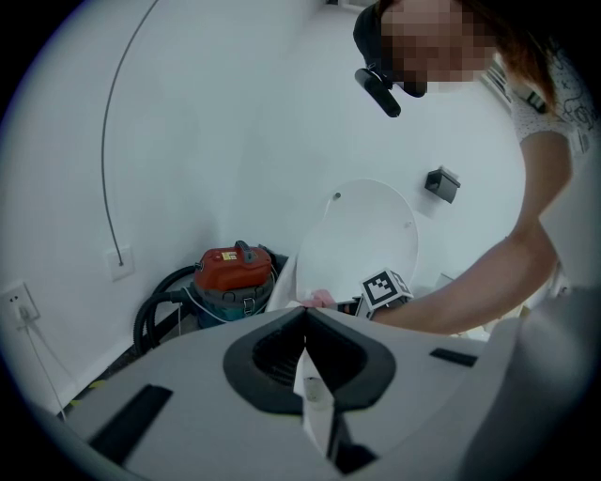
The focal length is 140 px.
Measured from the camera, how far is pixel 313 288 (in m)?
0.404

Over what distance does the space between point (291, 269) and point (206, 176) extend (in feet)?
1.910

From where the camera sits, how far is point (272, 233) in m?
0.787

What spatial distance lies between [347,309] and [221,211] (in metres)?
0.789

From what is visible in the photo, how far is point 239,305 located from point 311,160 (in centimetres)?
73.0

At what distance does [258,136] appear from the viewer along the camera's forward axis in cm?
67.8

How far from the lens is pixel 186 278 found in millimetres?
546

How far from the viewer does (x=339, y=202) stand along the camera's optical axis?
400 mm

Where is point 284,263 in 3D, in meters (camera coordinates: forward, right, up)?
(0.680, -0.087, -0.118)

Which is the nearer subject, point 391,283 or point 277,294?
point 391,283

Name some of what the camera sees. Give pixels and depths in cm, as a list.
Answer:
- white wall (208, 123): 43.2 cm
- red-topped vacuum cleaner (233, 270): 45.8 cm

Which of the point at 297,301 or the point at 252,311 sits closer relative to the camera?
the point at 297,301

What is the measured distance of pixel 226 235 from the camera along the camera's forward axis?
82.2cm

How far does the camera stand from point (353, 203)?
0.402 m

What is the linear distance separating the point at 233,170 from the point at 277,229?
1.428ft

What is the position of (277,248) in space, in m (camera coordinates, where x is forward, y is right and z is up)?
(0.802, -0.140, -0.053)

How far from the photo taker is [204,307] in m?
0.419

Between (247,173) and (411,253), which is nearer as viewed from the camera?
(411,253)
